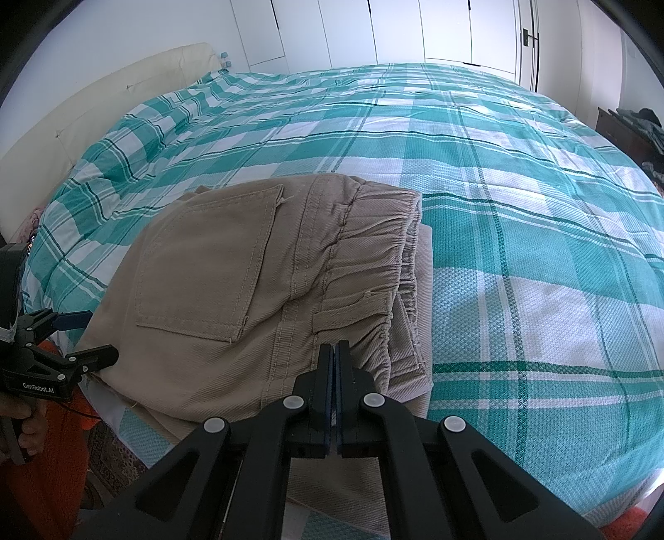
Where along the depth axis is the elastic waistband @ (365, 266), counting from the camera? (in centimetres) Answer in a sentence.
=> It's roughly 14.2 cm from the lens.
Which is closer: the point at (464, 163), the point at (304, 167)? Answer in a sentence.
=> The point at (464, 163) sits closer.
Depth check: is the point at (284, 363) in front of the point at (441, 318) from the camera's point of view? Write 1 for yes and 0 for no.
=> 1
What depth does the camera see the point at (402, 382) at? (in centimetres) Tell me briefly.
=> About 11.7 cm from the camera.
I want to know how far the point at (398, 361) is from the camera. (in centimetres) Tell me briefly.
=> Somewhere near 12.1 cm.
